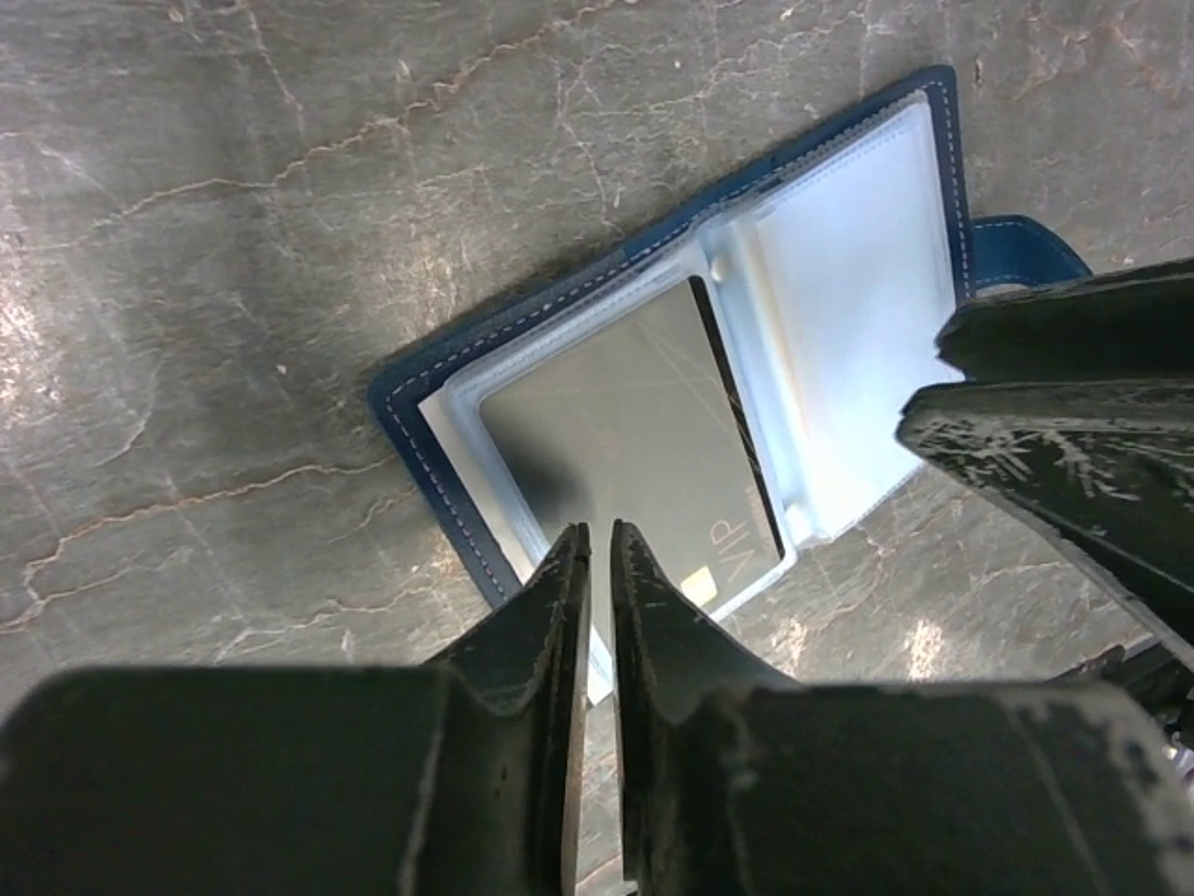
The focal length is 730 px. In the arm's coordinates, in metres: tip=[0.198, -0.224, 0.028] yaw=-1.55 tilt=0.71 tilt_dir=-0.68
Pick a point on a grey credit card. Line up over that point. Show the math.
Grey credit card: pixel (624, 428)
Where the gripper would land: (566, 520)
Gap right in the image ≈ 0.013 m
Gap up in the image ≈ 0.020 m
Image right, in the arm's axes = (cos(yaw), sin(yaw)) = (cos(-1.55), sin(-1.55)) = (0.021, -1.000)
Image up, in the arm's axes = (-sin(yaw), cos(yaw)) = (1.000, 0.021)
Move = gap right × image right + gap up × image up = 0.013 × (0.021, -1.000) + 0.020 × (1.000, 0.021) = (0.020, -0.013) m
New position = tip + move = (0.198, -0.224) + (0.020, -0.013) = (0.218, -0.237) m
Length of the move = √(0.020² + (-0.013)²) = 0.024 m
Lined up already (within 0.02 m)? 0.024 ≥ 0.02, so no
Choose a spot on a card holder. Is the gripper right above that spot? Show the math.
Card holder: pixel (706, 387)
Where the gripper would land: (566, 520)
Gap right in the image ≈ 0.035 m
Gap up in the image ≈ 0.026 m
Image right, in the arm's axes = (cos(yaw), sin(yaw)) = (cos(-1.55), sin(-1.55)) = (0.021, -1.000)
Image up, in the arm's axes = (-sin(yaw), cos(yaw)) = (1.000, 0.021)
Move = gap right × image right + gap up × image up = 0.035 × (0.021, -1.000) + 0.026 × (1.000, 0.021) = (0.027, -0.034) m
New position = tip + move = (0.198, -0.224) + (0.027, -0.034) = (0.225, -0.258) m
Length of the move = √(0.027² + (-0.034)²) = 0.043 m
Lined up (within 0.02 m)? 0.043 ≥ 0.02, so no
